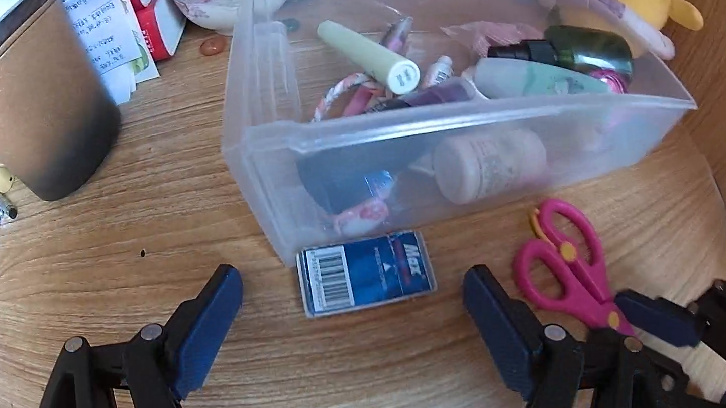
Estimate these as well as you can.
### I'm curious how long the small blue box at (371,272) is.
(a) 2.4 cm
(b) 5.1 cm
b

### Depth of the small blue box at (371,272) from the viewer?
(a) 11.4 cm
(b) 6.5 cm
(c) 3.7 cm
a

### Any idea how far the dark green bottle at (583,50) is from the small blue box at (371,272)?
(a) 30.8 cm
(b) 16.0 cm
b

